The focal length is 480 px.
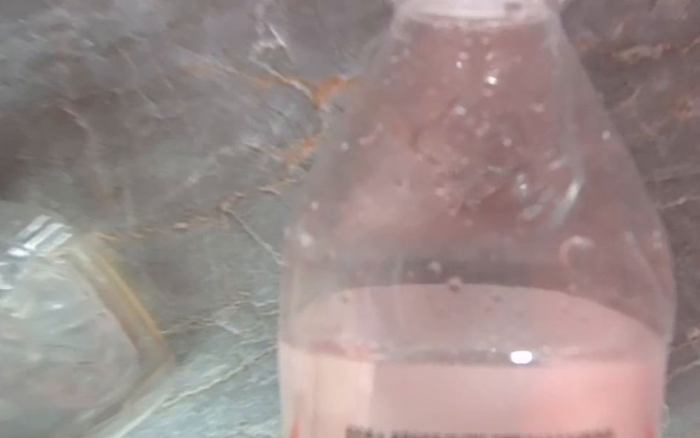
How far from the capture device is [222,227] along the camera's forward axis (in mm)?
141

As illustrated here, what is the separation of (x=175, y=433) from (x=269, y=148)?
0.250 ft

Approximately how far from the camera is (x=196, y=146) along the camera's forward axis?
14.3 cm

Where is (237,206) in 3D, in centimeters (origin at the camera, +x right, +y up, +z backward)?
(-2.8, 0.3, -14.0)

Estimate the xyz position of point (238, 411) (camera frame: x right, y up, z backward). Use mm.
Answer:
(-28, -49, -140)

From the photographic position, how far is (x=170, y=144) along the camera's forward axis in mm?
145

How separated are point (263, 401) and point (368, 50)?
0.09 m

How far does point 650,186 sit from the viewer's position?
4.60 inches

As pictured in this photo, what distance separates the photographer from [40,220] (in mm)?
151

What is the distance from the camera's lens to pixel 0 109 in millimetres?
154

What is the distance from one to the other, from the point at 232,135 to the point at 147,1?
0.133ft

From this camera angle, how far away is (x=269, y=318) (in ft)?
0.45

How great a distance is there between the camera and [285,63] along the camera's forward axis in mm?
138

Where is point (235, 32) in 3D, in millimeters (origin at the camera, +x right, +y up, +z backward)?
(-29, 47, -141)

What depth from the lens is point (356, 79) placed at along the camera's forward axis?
0.440 feet

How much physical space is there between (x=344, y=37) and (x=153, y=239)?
0.07m

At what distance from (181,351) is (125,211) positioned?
0.125 ft

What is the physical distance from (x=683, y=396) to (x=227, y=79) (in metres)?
0.15
